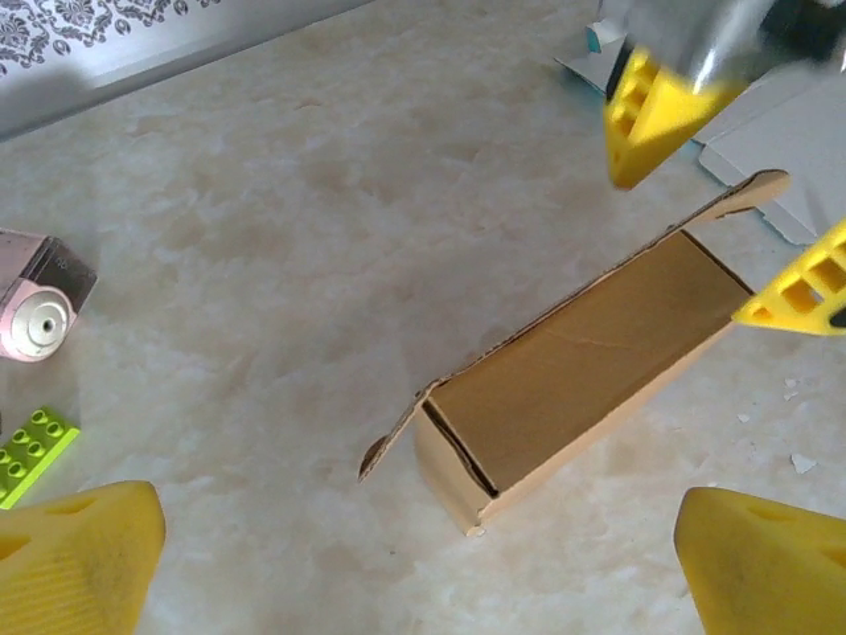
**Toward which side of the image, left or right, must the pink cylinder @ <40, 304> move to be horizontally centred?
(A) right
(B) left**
(A) right

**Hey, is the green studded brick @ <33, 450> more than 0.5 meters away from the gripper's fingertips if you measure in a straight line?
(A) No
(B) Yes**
(A) No

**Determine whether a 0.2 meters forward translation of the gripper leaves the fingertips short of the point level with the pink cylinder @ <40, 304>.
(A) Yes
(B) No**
(A) Yes

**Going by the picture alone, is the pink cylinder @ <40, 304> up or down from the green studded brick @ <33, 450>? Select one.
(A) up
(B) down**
(A) up

